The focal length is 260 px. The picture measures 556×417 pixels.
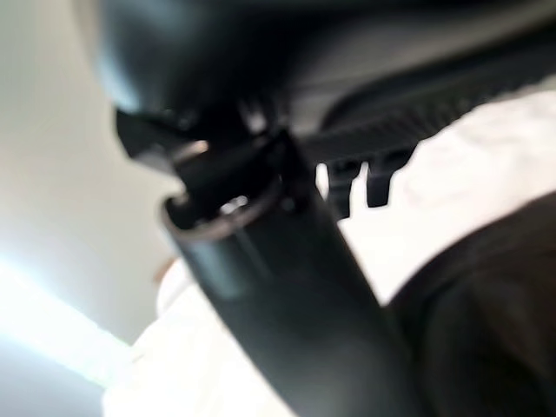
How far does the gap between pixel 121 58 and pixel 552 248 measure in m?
0.207

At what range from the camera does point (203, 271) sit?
65 mm

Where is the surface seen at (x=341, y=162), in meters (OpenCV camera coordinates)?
(0.026, -0.022, 0.106)

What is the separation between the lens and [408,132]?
0.262 ft

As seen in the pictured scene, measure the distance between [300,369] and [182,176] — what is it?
0.199ft

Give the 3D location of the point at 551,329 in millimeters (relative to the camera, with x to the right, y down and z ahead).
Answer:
(122, 50, 114)

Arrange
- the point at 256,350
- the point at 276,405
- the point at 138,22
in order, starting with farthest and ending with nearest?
the point at 276,405
the point at 256,350
the point at 138,22

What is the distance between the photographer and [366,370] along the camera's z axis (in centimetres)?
7.5

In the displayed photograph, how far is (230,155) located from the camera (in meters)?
0.063

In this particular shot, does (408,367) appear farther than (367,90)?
Yes

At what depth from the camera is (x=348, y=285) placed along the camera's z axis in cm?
6.9

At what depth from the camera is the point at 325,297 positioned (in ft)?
0.220

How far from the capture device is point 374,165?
0.115m

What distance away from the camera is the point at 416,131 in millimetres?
80

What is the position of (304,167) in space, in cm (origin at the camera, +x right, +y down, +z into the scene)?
(0.7, -1.3, 6.7)

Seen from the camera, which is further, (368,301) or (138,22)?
(368,301)

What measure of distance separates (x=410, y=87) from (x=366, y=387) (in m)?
0.081

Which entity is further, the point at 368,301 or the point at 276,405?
the point at 276,405

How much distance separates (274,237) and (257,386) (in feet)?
1.008

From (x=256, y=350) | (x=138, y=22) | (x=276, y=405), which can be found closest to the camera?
(x=138, y=22)

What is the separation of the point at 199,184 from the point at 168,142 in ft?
0.040

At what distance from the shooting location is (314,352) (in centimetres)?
7.1
